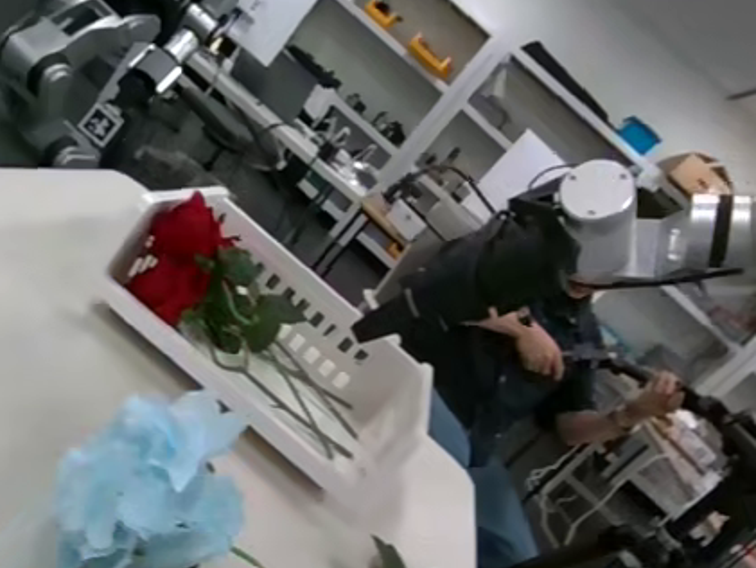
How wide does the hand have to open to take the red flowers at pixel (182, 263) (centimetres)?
8.3 centimetres
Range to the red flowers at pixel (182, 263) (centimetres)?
71.9 centimetres
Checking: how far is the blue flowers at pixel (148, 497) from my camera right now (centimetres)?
39.2 centimetres
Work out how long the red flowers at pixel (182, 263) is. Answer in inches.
4.8 inches
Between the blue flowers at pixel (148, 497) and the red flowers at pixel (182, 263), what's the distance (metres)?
0.372 metres
